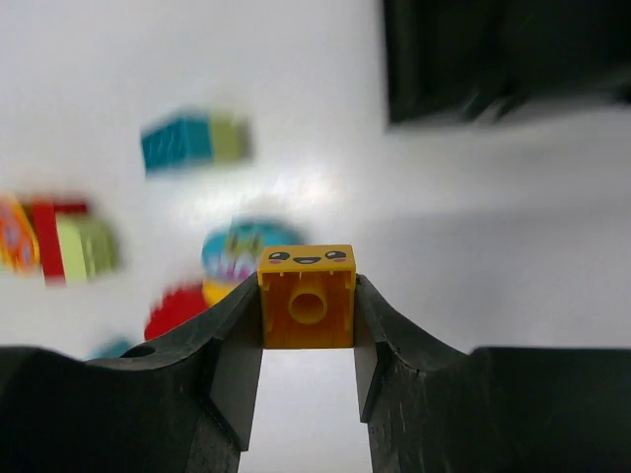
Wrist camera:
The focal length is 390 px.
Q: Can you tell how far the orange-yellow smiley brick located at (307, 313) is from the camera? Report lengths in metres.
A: 0.127 metres
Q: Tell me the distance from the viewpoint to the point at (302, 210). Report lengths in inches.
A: 11.1 inches
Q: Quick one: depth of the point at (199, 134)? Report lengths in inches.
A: 9.8 inches
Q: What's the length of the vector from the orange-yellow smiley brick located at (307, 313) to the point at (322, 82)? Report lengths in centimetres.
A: 19.6 centimetres
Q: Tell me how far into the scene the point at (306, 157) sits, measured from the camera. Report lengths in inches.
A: 11.0 inches
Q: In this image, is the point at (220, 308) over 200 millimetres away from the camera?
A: nope
